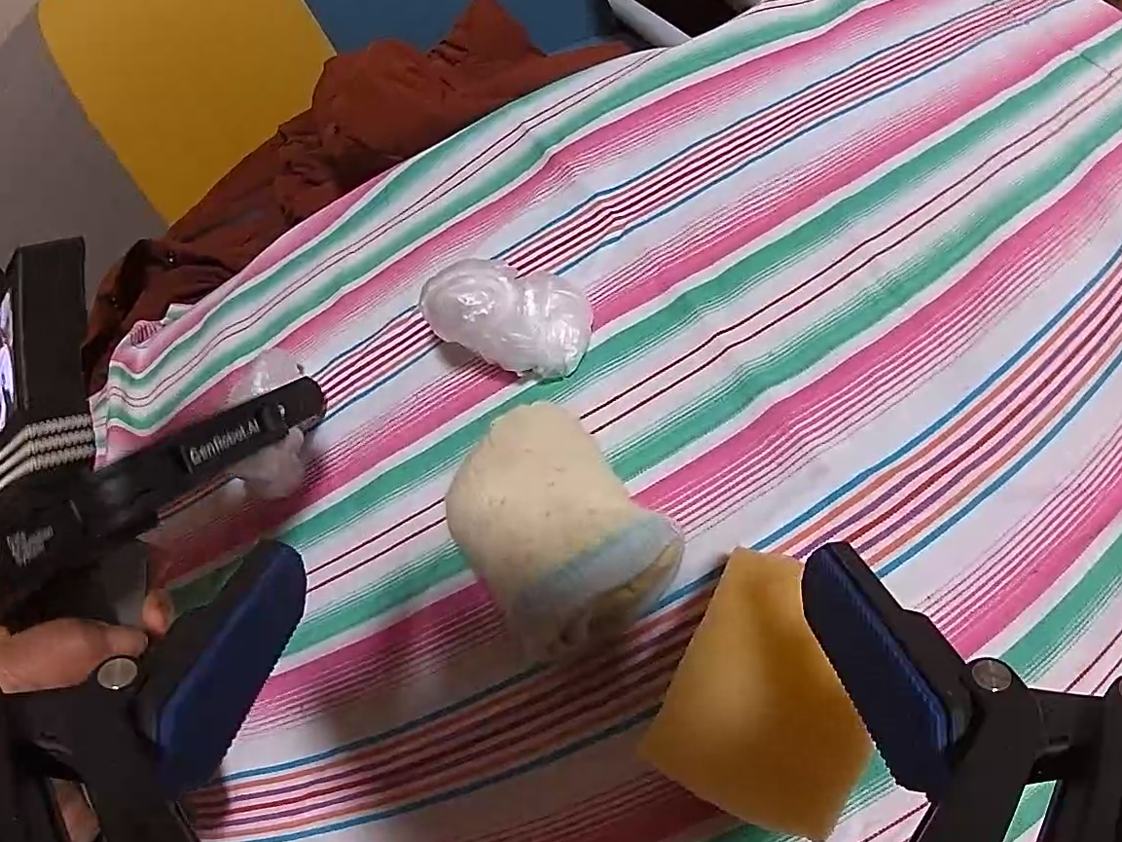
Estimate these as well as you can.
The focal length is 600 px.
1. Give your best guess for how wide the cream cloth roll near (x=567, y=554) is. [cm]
5.2 cm.
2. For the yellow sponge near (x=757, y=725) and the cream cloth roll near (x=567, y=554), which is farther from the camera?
The cream cloth roll.
